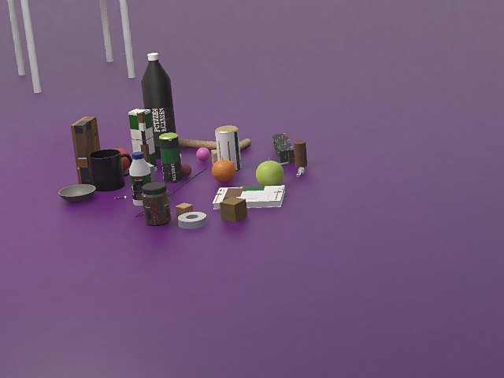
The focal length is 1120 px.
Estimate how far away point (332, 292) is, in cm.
235.0
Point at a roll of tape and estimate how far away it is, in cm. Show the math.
Position in the image: (192, 220)
Endpoints: (178, 220), (206, 220)
Apparent span = 206 - 178 = 28 px
Physical span: about 7.1 cm
Distance from the camera = focal length * physical span / apparent span = 1120 * 7.1 / 28 = 284.0 cm
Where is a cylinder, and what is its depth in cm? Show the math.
Position in the image: (300, 153)
Endpoints: (299, 140), (301, 166)
Apparent span = sqrt((301 - 299)^2 + (166 - 140)^2) = 26 px
Physical span: about 7.5 cm
Distance from the camera = focal length * physical span / apparent span = 1120 * 7.5 / 26 = 323.1 cm
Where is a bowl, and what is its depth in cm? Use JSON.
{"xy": [77, 193], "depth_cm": 310.1}
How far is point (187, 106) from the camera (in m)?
3.962
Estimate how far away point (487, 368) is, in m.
1.985
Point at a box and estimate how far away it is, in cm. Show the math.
Position in the image: (85, 146)
Endpoints: (83, 117), (91, 183)
Apparent span = sqrt((91 - 83)^2 + (183 - 117)^2) = 66 px
Physical span: about 18.7 cm
Distance from the camera = focal length * physical span / apparent span = 1120 * 18.7 / 66 = 317.3 cm
